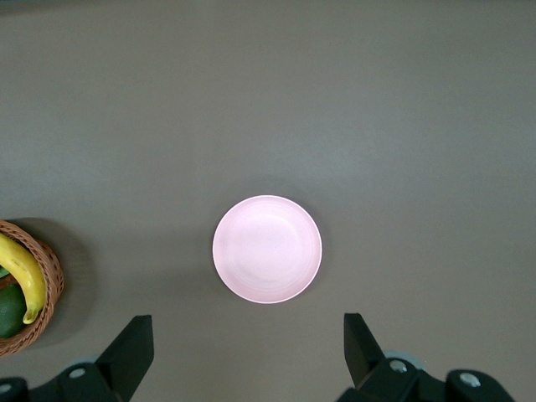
Estimate where the banana is relative to the camera in 3D, returning x, y, z in millimeters with axes x right, y down, z forward.
Answer: -427, 98, 543
